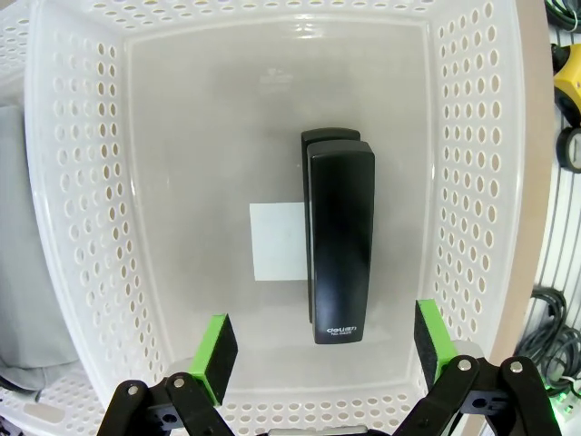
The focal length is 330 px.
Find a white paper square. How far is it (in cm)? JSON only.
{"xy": [277, 240], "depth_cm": 20.0}
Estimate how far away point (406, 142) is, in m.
0.18
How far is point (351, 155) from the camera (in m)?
0.13
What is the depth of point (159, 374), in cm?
21.1
